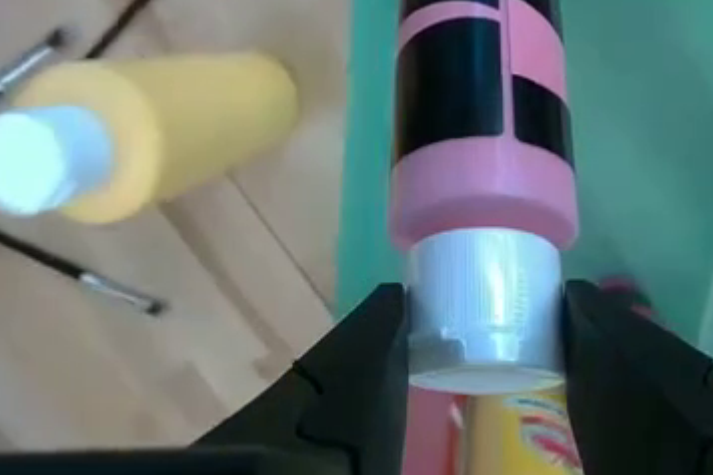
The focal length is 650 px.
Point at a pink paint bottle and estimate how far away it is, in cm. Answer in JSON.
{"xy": [481, 179], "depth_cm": 10.1}
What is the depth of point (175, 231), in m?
0.348
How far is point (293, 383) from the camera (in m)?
0.070
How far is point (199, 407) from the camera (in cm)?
37.6
